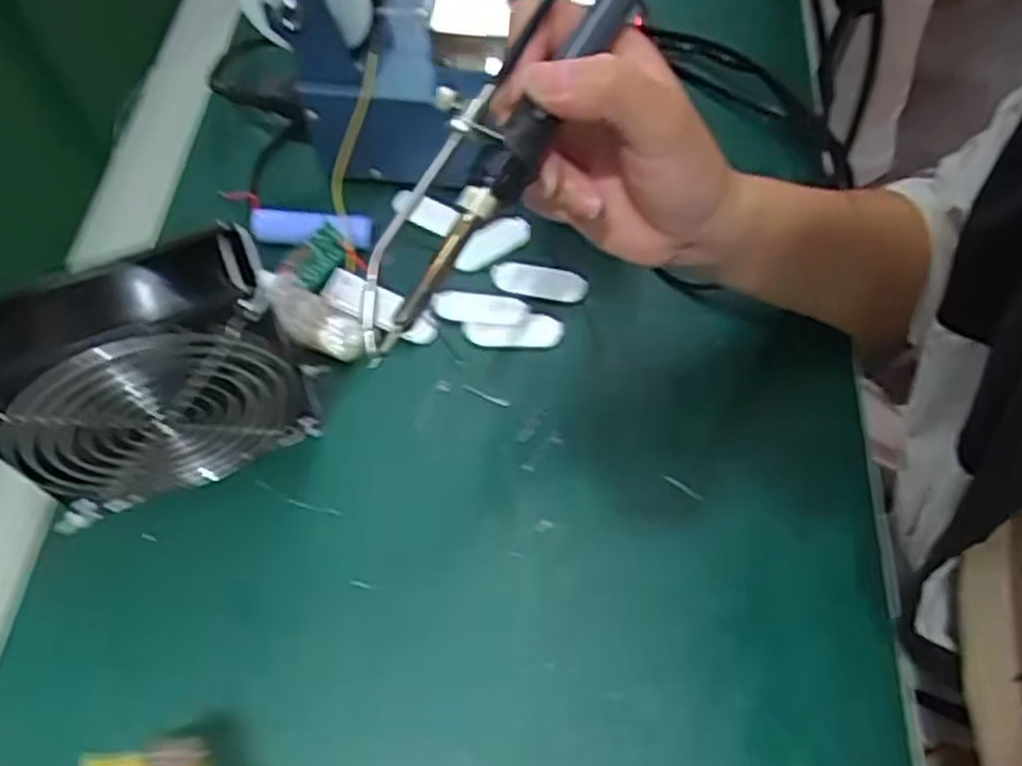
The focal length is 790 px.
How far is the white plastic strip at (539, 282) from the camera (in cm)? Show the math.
Opposite edges: (490, 274), (588, 290)
Physical size ≈ 5.6 cm
Apparent size = √((588 - 490)² + (290 - 274)²) = 99 px
Depth = focal length × physical size / apparent size = 790 × 5.6 / 99 = 44.7 cm
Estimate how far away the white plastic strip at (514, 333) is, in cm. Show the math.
Opposite edges: (461, 331), (564, 331)
Physical size ≈ 5.6 cm
Apparent size = 564 - 461 = 103 px
Depth = focal length × physical size / apparent size = 790 × 5.6 / 103 = 43.0 cm
